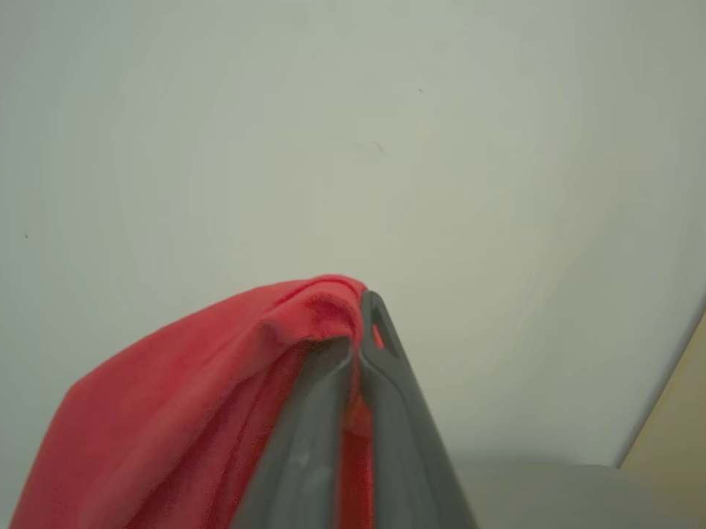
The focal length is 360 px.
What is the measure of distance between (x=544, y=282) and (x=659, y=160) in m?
0.28

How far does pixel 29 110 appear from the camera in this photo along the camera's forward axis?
0.45 metres

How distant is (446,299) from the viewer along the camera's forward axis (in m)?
0.63

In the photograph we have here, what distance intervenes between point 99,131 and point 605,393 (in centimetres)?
108.0

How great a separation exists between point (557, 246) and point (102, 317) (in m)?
0.77

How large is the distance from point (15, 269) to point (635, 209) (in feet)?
3.28

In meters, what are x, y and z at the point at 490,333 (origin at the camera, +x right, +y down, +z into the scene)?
(0.266, 0.133, 0.664)

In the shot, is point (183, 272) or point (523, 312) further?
point (523, 312)

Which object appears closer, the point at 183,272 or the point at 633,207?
the point at 183,272

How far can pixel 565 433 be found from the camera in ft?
2.56

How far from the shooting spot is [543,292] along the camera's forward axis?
0.66 m

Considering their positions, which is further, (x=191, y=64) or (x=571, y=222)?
(x=571, y=222)

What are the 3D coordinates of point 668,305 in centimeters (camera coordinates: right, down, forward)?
(63.8, 8.0, 66.0)

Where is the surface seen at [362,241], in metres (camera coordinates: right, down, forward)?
(0.017, -0.037, 0.575)

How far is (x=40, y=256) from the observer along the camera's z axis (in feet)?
1.63

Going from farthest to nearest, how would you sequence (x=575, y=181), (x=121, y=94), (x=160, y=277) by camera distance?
(x=575, y=181) > (x=160, y=277) > (x=121, y=94)

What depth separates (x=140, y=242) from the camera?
0.52 metres

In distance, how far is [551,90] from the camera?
1.757ft

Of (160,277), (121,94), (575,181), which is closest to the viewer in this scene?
(121,94)

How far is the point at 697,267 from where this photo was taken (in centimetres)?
63.6

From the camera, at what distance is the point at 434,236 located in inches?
23.34

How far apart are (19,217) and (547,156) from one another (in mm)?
784

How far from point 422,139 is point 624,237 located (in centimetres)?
43.4
